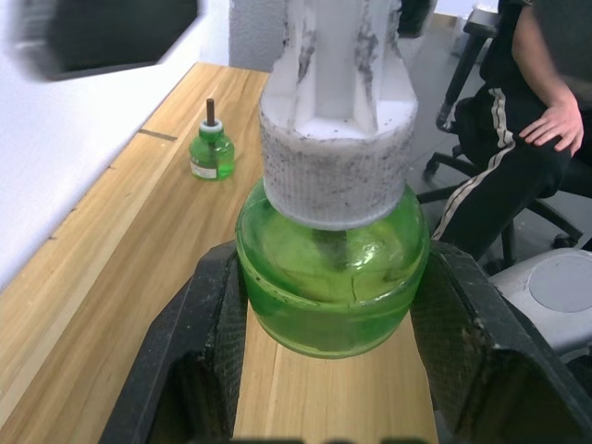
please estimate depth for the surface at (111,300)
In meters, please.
0.247

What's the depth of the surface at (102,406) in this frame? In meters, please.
0.197

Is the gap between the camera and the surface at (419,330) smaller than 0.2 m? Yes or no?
yes

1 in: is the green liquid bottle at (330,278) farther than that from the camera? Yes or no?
yes

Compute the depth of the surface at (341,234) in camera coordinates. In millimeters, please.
63

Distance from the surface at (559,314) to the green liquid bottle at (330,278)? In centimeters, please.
33.4

